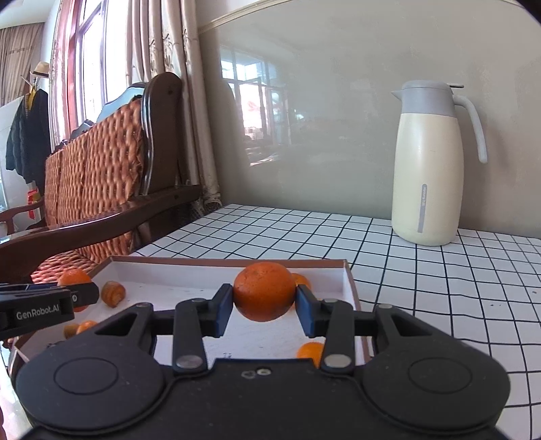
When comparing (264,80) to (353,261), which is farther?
(264,80)

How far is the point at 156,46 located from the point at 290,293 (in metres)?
0.832

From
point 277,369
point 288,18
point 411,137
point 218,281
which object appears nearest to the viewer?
point 277,369

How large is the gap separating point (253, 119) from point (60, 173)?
4.138ft

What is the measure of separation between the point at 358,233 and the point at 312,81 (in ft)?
1.177

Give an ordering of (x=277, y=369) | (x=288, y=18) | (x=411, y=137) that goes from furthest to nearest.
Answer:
(x=288, y=18)
(x=411, y=137)
(x=277, y=369)

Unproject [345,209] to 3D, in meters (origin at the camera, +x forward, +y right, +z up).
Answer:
(0.573, 0.187, 0.049)

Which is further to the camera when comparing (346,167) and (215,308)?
(346,167)

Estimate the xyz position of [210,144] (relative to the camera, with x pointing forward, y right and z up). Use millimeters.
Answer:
(679, -157, 244)

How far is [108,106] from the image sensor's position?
2.460ft

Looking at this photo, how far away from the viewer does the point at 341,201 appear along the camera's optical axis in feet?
1.879

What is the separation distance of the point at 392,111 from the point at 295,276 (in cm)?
41.2

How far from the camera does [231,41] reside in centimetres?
55.5

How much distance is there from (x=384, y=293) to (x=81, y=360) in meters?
0.308

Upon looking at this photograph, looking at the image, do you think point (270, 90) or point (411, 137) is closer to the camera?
point (411, 137)

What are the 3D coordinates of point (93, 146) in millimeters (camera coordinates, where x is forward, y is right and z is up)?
(758, -651, 320)

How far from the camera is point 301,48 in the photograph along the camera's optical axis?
47.9 centimetres

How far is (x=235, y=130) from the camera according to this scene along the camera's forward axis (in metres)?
0.656

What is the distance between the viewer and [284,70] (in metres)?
0.524

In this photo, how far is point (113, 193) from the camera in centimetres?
65.8

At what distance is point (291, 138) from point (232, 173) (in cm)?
21.1

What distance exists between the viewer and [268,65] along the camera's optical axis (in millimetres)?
537

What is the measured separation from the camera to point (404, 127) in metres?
0.344
